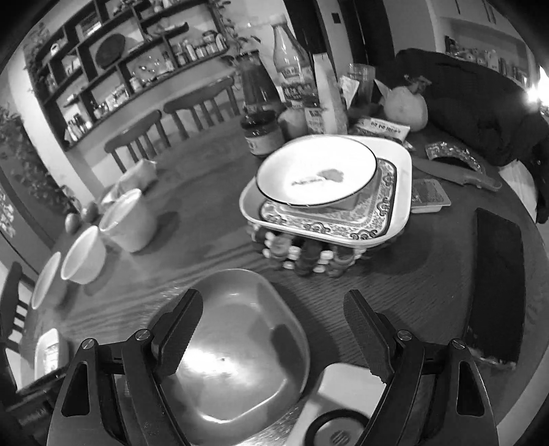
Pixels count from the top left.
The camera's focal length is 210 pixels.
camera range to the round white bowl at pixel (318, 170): 21 cm
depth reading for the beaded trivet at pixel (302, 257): 16 cm
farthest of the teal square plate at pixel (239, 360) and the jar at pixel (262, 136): The jar
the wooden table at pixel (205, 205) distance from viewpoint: 29 cm
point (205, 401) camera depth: 12 cm
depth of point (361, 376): 10 cm
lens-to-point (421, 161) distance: 23 cm
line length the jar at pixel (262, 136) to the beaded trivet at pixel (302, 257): 21 cm
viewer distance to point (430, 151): 23 cm
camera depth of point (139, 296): 21 cm
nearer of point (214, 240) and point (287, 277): Point (287, 277)
